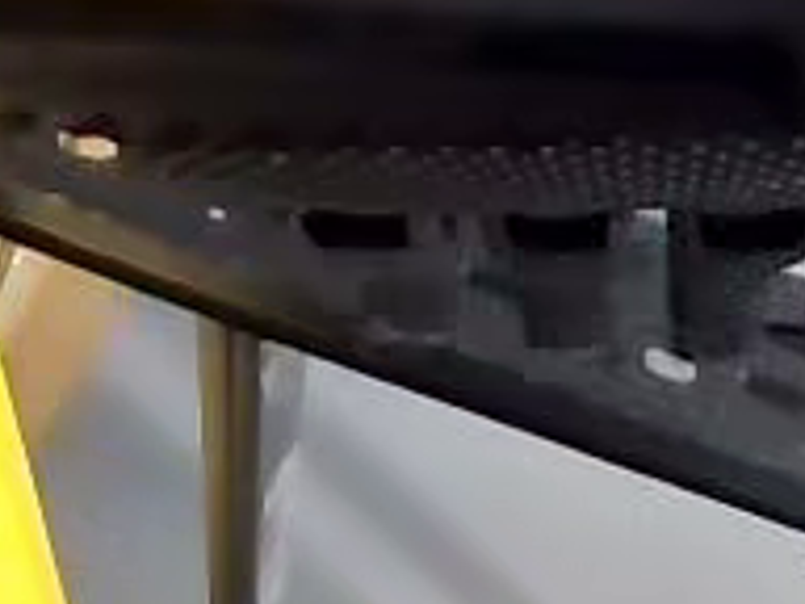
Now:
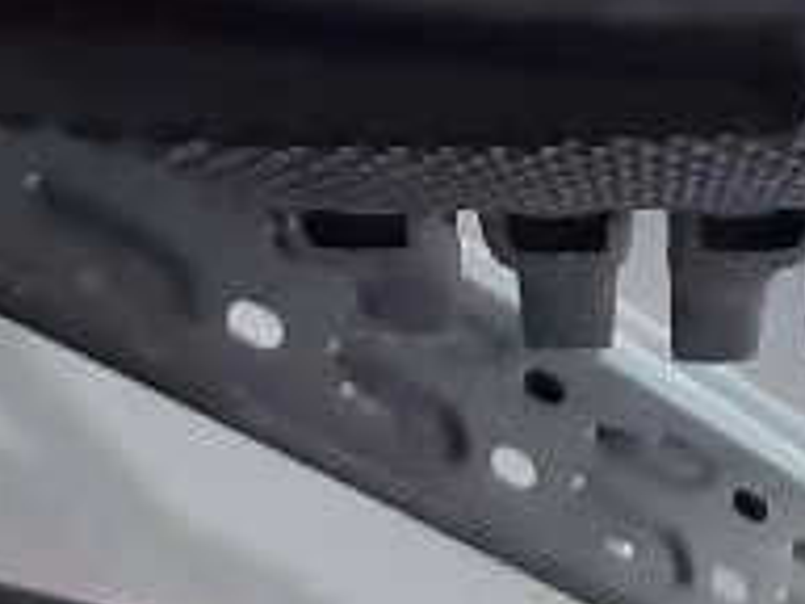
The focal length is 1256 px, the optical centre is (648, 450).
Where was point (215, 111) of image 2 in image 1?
on the gripper
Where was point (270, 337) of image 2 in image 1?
out of view
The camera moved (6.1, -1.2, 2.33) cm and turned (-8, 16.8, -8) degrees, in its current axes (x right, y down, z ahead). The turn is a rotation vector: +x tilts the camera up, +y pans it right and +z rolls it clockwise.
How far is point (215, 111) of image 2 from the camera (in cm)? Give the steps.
Same point in image 1: it moves with the camera, so can't triangulate
Estimated depth ≈ 6.4 cm
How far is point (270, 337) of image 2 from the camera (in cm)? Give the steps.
Same point in image 1: out of view, so can't triangulate
Estimated depth ≈ 26.7 cm
